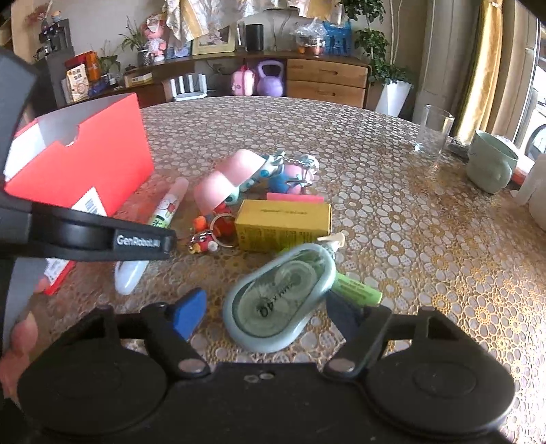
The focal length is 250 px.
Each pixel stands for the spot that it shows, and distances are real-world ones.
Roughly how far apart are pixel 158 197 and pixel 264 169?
0.120 m

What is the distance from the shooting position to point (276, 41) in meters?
1.430

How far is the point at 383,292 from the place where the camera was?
0.176 m

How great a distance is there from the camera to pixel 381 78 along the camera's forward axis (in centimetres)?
120.5

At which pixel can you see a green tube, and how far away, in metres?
[357, 290], 0.160 metres

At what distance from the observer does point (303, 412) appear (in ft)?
0.138

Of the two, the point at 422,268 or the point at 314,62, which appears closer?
the point at 422,268

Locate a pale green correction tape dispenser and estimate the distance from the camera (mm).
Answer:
[283, 297], 129 mm

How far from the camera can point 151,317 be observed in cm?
7.9

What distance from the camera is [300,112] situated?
1.424 ft

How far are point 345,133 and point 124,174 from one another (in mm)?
325

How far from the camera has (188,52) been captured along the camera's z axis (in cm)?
146.1

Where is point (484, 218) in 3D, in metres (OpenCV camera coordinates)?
(0.275, -0.019, 0.237)

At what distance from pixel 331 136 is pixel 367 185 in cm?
13.3

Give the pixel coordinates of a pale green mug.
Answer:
(491,166)

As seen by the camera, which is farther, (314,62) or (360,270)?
(314,62)

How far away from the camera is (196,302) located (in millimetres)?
109

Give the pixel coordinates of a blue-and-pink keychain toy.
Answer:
(290, 169)

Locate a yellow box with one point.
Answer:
[285,224]

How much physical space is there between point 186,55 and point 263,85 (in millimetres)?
696

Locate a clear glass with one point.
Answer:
(433, 132)

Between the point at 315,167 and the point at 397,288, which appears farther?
the point at 315,167

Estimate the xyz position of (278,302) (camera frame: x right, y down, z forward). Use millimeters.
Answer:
(5, 36, 128)
